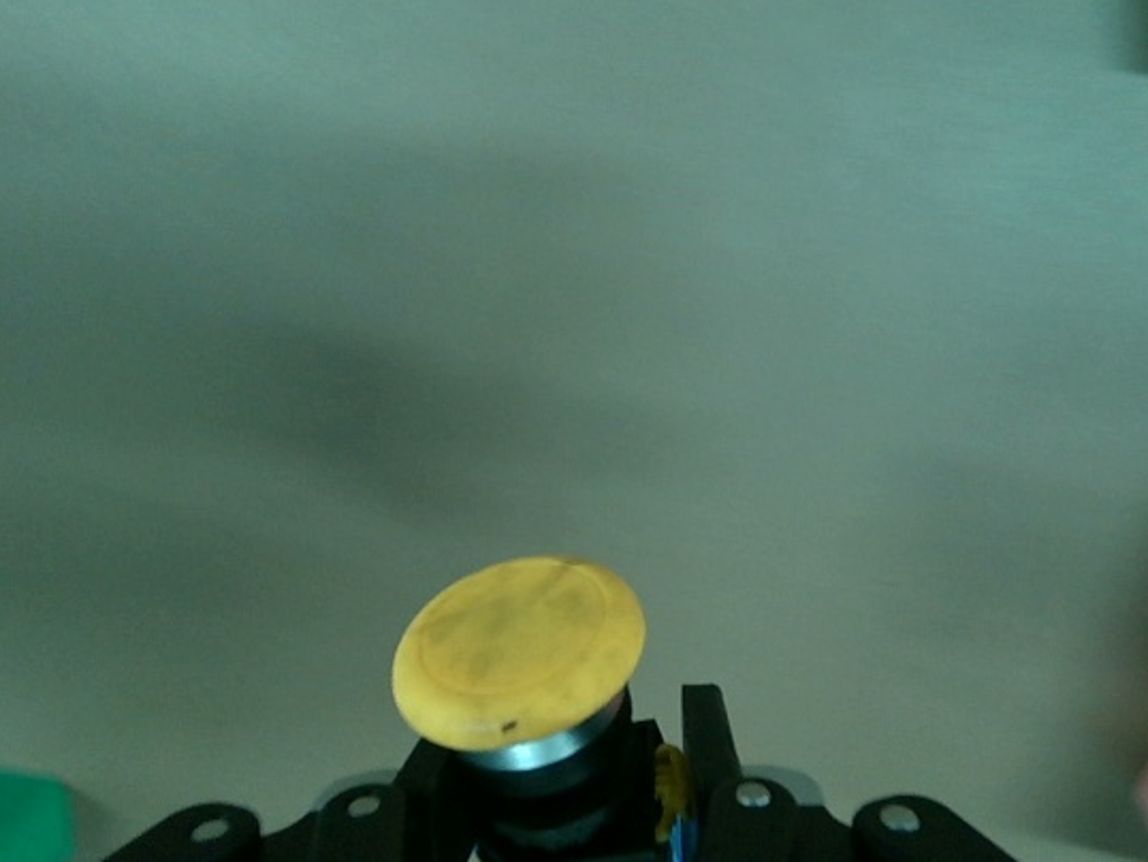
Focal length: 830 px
Query: What would you say the width of the round orange cap is? No need to be exact. Tell me briefly.
Result: Something like 4 centimetres.
